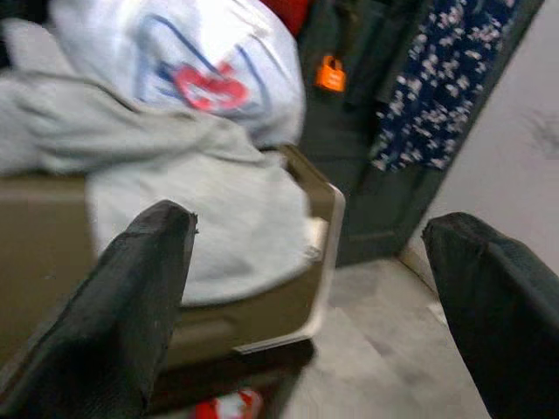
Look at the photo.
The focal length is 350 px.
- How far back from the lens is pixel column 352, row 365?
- 101 cm
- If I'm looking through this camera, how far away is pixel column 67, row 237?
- 29 cm
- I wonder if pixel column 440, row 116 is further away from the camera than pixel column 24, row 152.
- yes
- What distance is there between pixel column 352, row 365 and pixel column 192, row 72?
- 92 cm
